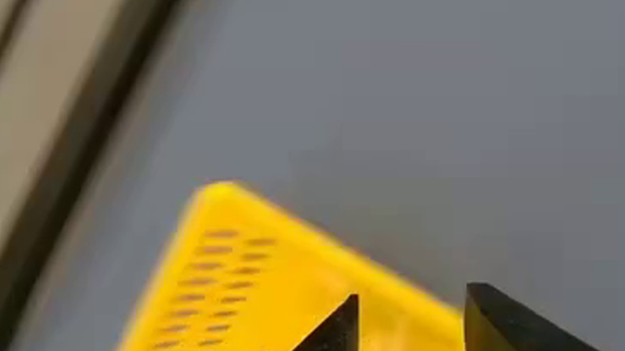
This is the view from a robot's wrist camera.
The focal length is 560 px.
> Say the depth of the yellow tray at pixel <229, 315>. Report lengths in mm. No need to be exact.
237 millimetres
> Depth to the point at <481, 281>, please. Report lengths in mm. No need to be exact.
216 millimetres
> Calculate the distance from the yellow tray at pixel <229, 315> to the point at <171, 300>. Report lengths in mm. No need to be exact.
40 millimetres
> Estimate the distance between the camera and the point at <171, 300>. Report lengths in mm. No need to be exact.
203 millimetres
> How far apart are the point at <426, 350> and the point at <563, 47> in real space, point to point (mm)? No need to be exact.
133 millimetres
